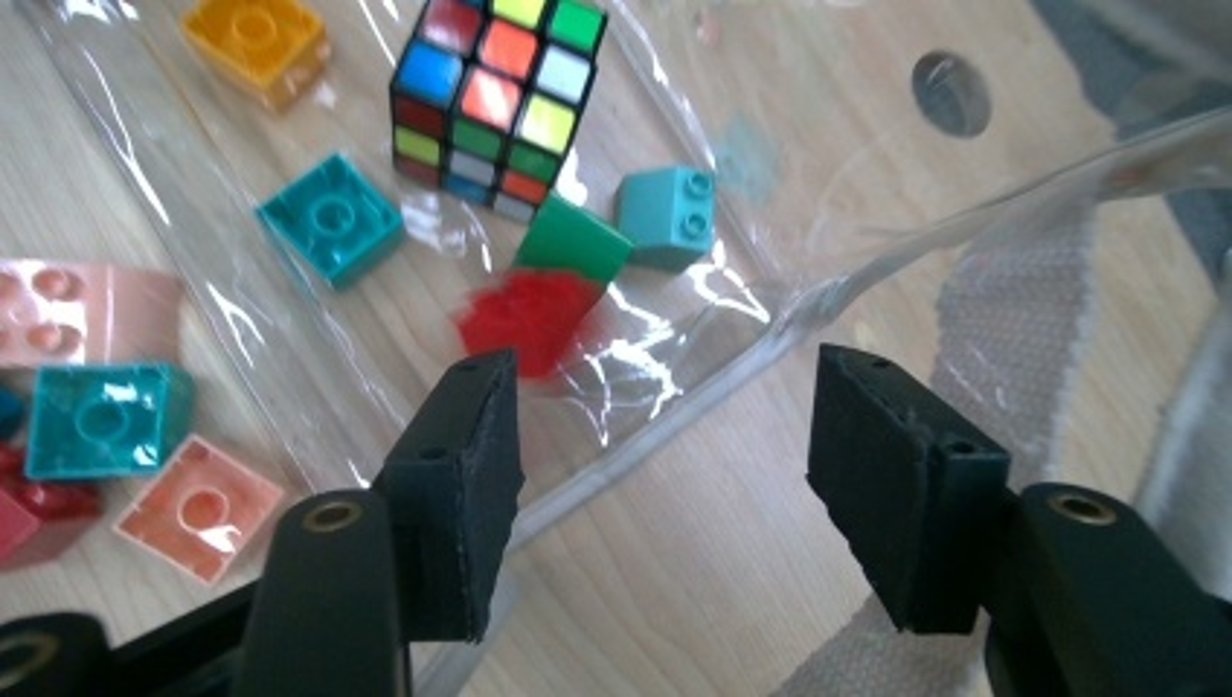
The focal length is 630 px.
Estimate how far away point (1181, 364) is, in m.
0.33
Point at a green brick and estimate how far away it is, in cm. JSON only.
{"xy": [573, 242], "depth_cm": 21.5}
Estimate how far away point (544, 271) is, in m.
0.22
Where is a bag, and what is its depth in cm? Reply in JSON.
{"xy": [812, 306], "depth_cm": 26.9}
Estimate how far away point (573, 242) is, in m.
0.21
